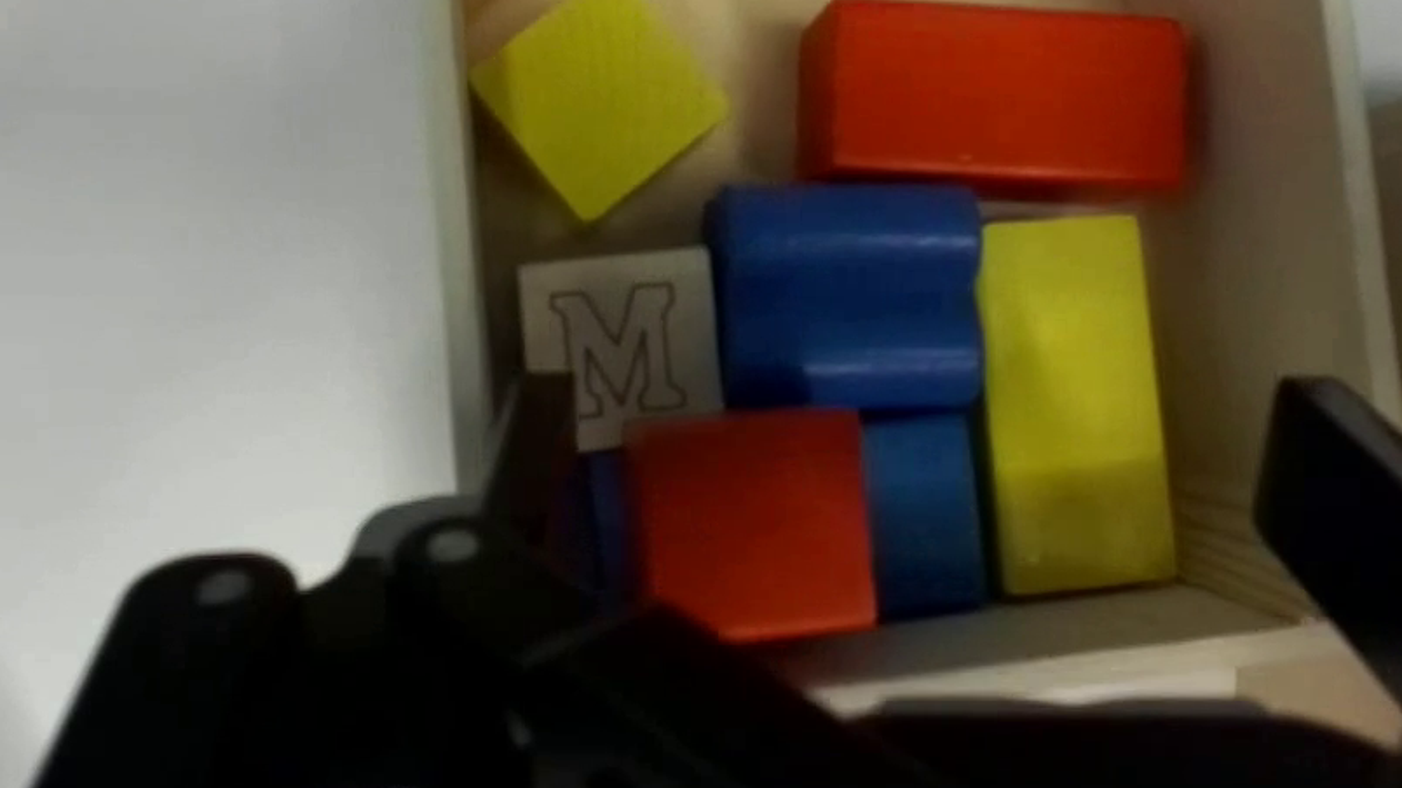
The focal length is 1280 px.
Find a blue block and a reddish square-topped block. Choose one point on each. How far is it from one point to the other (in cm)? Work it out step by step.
Blue block: pixel (844, 262), depth ≈ 20.1 cm
Reddish square-topped block: pixel (743, 480), depth ≈ 18.7 cm
Offset across the image ≈ 3.6 cm
Depth offset = 20.1 - 18.7 = 1.4 cm
Straight-line distance = √(offset across the image² + depth offset²) = √(3.6² + 1.4²) = 3.9 cm
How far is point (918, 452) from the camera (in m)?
0.202
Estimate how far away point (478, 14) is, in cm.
23.0
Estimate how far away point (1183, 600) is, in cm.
19.6
